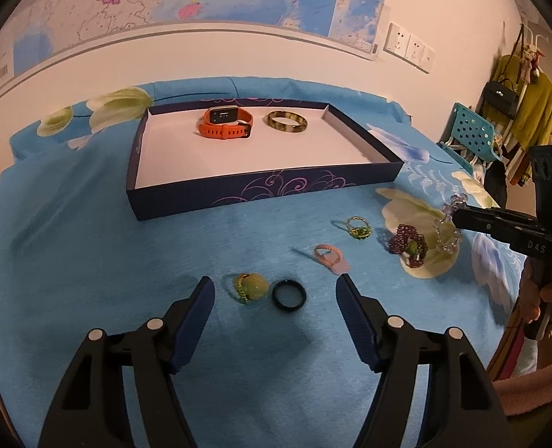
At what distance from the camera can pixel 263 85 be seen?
0.357 metres

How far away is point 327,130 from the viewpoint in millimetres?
327

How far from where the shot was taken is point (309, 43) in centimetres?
33.4

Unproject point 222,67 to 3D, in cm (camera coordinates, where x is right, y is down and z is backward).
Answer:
(-9.5, -27.9, -31.8)

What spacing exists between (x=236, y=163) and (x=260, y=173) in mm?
64

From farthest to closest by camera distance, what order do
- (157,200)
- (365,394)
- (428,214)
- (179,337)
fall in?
1. (428,214)
2. (157,200)
3. (365,394)
4. (179,337)

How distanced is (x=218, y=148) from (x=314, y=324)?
0.204 meters

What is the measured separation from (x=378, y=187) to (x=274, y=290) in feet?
0.600

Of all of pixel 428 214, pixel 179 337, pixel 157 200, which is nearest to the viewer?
pixel 179 337

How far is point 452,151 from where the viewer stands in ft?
2.399

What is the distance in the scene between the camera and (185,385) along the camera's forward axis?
0.293 ft

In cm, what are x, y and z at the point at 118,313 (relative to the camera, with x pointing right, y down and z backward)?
(-9.8, 5.6, -10.5)

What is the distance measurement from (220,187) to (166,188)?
4.1cm

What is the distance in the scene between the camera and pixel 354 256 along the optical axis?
171 mm

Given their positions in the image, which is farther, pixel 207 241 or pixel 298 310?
pixel 207 241

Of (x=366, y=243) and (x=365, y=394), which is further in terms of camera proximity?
(x=366, y=243)

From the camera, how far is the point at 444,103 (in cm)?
60.8

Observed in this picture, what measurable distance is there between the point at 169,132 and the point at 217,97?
138mm

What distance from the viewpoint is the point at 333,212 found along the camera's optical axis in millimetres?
200

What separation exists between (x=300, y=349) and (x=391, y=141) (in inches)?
15.64

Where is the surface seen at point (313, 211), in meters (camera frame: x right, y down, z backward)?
(0.033, -0.011, -0.196)

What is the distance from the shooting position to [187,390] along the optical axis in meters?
0.088
